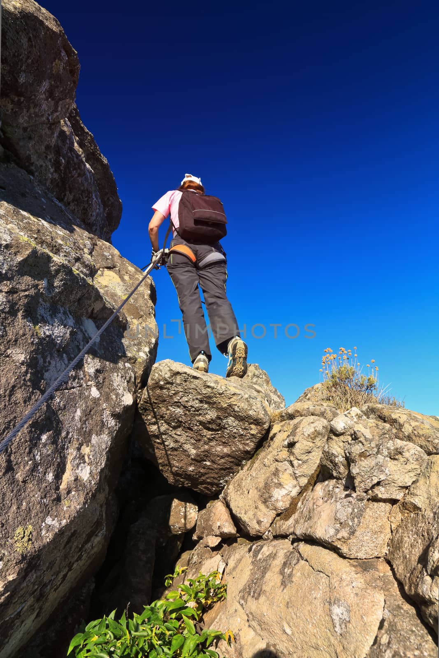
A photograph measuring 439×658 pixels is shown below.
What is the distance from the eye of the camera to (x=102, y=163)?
25.9 ft

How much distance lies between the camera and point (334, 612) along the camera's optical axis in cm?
251

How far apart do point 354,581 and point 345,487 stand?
0.73 metres

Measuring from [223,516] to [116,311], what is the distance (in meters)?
2.74

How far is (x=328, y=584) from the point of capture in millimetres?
2684

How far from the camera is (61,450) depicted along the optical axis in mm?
3225

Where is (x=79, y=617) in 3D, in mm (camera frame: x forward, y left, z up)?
(3867, 1490, -3075)

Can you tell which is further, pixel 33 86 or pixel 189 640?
pixel 33 86

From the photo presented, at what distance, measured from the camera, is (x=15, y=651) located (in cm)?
304

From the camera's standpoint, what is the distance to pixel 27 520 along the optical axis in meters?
2.73

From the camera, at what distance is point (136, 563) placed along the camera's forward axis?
4609 millimetres

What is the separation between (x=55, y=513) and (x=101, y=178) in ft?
23.8

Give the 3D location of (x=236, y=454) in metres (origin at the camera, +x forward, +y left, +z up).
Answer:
(4.59, -0.22, -1.58)

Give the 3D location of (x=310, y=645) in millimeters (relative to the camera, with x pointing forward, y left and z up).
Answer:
(2562, -639, -2238)

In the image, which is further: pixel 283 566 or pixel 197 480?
pixel 197 480

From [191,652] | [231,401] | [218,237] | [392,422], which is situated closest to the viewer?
[191,652]

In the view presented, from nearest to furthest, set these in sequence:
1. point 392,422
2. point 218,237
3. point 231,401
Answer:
point 392,422 → point 231,401 → point 218,237

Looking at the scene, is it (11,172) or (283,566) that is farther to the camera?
(11,172)

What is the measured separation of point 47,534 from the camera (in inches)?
112

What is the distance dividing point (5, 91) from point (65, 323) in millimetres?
2989

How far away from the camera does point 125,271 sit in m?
6.05

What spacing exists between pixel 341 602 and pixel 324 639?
0.27 meters

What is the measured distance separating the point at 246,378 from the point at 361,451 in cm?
338
